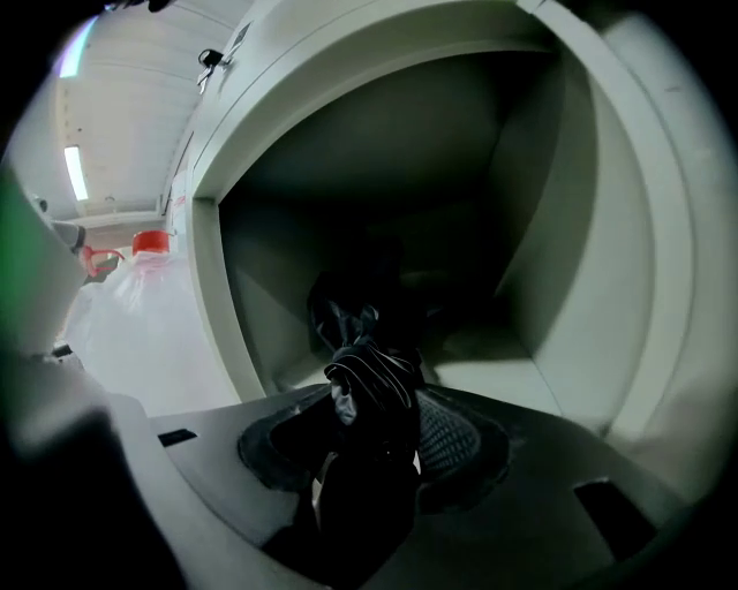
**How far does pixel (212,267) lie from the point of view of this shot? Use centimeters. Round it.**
14cm

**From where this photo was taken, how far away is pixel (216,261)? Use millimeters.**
138mm

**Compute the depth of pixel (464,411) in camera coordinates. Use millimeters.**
60mm

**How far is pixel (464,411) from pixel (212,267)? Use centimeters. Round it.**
22cm

